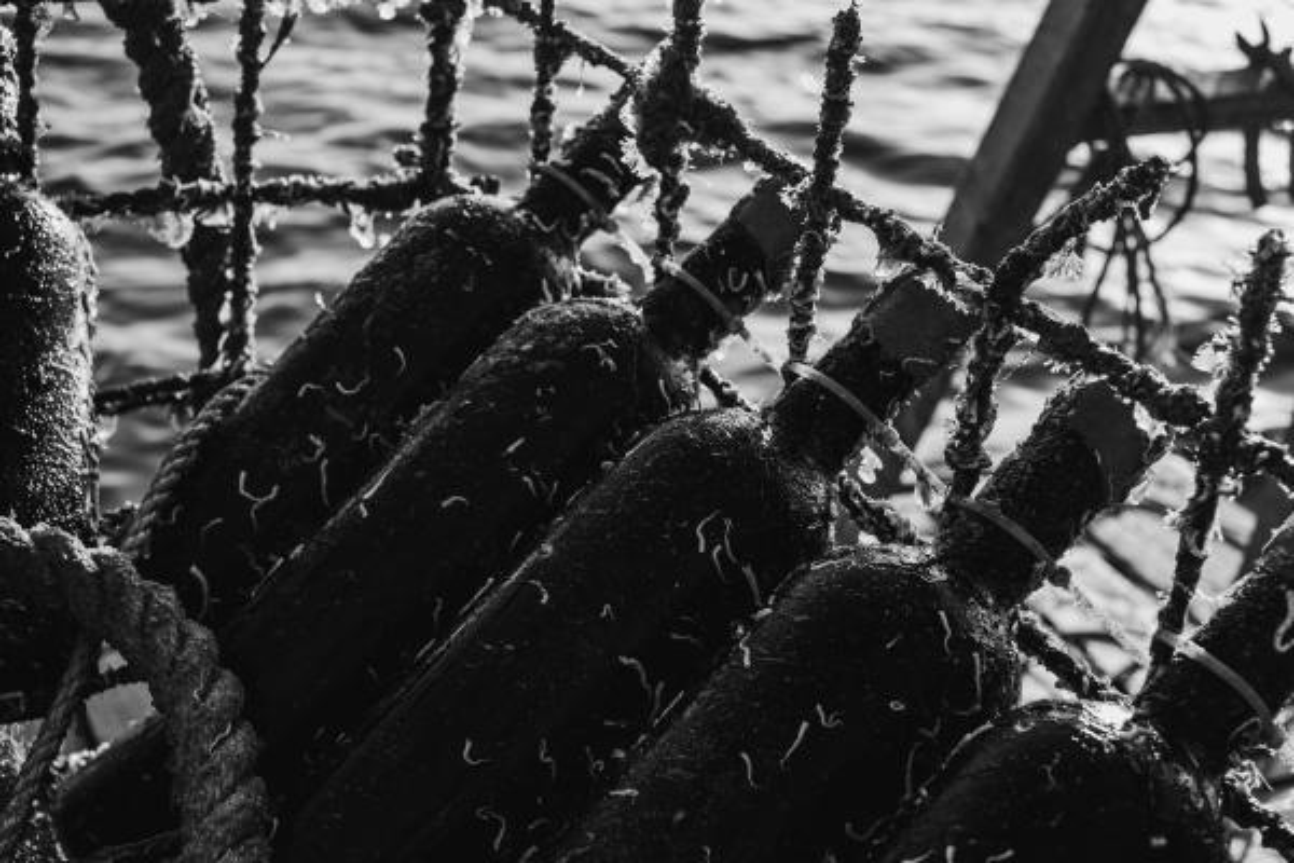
Looking at this photo, what's the depth of the zip tie at (874, 428)?

~74.3 cm.

Looking at this photo, what's the depth of the wine bottle at (453, 505)?

~76.3 cm.

Looking at this photo, what's the depth of the spot at pixel (865, 419)?

~74.1 cm.

Looking at this photo, what's the depth of the spot at pixel (464, 316)?

~81.9 cm.

Looking at this photo, what's the depth of the bottle neck at (1047, 492)?

~70.2 cm.

Looking at this photo, what's the depth of the spot at pixel (721, 497)?

~73.5 cm.

The spot at pixel (367, 352) is how far from the camera?

~81.4 cm.

